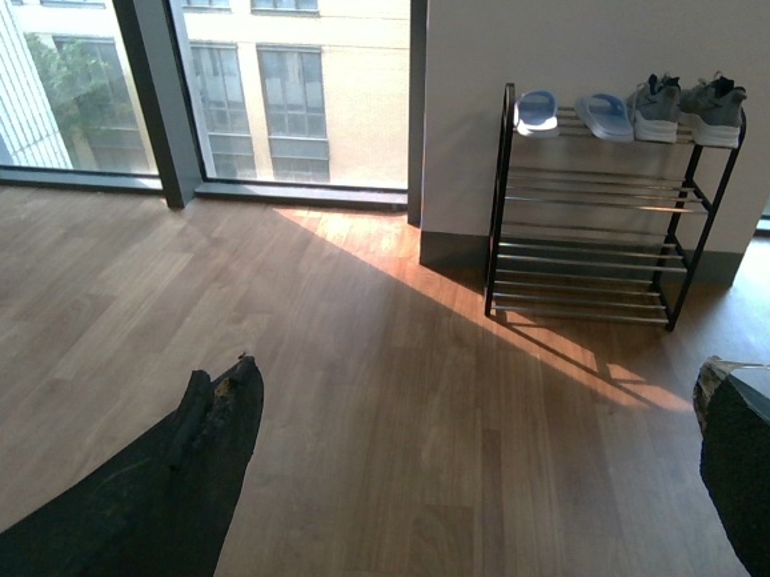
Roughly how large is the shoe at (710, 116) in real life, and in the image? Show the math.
True size ≈ 13.6 cm
Endpoints: (705, 144), (718, 72)
Size in the image = sqrt((718 - 705)^2 + (144 - 72)^2) = 73 px
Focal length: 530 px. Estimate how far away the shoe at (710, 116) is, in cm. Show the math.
Distance from the camera = focal length * true size / size in the image = 530 * 13.6 / 73 = 98.7 cm
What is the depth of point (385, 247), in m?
1.507
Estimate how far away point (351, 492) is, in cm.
87.0
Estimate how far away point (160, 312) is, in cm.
126.8
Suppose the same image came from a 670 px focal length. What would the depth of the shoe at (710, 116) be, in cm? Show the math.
Distance from the camera = focal length * true size / size in the image = 670 * 13.6 / 73 = 124.8 cm
